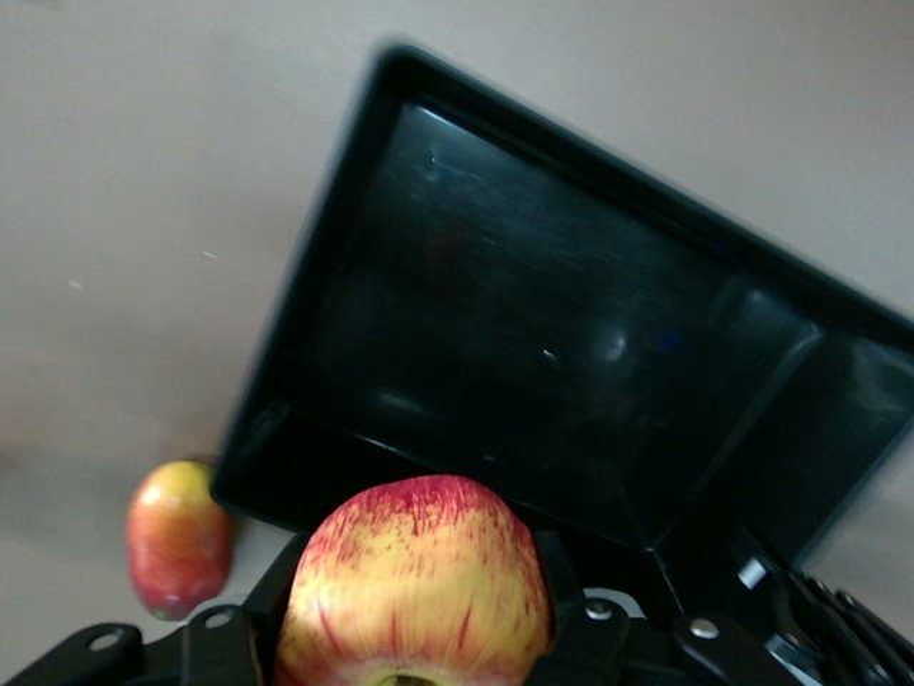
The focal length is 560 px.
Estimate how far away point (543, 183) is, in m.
0.336
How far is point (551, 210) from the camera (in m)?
0.341
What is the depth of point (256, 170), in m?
0.331
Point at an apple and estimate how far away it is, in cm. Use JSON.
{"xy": [420, 589], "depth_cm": 11.8}
